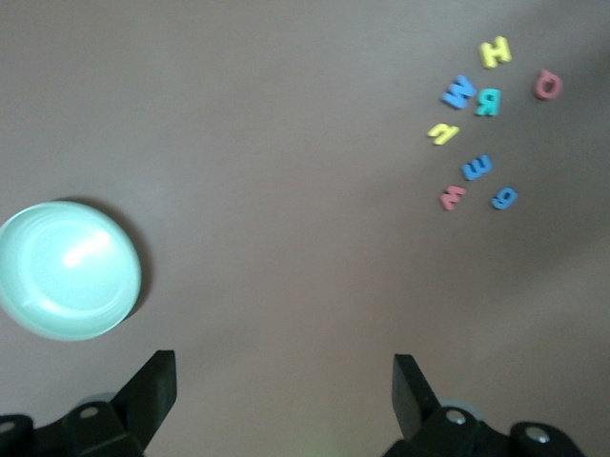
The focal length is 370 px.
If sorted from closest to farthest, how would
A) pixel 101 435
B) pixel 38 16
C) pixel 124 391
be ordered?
1. pixel 101 435
2. pixel 124 391
3. pixel 38 16

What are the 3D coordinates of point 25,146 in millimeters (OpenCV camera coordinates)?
(-381, -117, 493)

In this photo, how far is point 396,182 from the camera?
1.730ft

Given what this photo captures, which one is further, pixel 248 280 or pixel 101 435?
pixel 248 280

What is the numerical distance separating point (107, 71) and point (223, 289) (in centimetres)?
33.3

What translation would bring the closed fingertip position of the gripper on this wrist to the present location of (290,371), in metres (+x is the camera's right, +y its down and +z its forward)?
(-0.018, 0.158, 0.418)

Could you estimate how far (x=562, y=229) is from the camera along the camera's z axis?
0.55 meters

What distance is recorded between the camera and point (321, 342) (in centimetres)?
57.4

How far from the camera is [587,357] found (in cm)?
60.1

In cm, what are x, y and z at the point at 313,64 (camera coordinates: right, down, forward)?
(0.7, -22.4, 49.0)

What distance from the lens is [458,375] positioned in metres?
0.60

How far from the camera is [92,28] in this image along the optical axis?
468 millimetres

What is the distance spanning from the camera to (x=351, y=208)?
1.744 feet

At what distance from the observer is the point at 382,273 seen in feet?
1.82

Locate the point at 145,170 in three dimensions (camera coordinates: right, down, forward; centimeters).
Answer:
(-22.4, -8.5, 50.7)

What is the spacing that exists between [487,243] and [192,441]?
1.858 ft

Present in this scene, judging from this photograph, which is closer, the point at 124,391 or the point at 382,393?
the point at 124,391

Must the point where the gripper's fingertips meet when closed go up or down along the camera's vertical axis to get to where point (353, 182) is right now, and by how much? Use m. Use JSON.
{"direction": "up", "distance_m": 0.134}

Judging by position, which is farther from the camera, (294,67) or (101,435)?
(294,67)

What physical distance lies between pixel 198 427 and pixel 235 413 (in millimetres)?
66

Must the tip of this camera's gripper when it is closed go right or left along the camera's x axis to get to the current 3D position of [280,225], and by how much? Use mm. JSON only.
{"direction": "left", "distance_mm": 29}

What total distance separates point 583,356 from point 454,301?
24.8 cm

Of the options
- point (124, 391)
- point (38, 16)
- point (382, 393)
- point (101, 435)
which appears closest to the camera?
point (101, 435)

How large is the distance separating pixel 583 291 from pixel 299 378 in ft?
1.54

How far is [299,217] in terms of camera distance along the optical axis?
0.53m

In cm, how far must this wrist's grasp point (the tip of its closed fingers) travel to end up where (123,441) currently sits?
8.6

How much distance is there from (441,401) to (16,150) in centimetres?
73.6
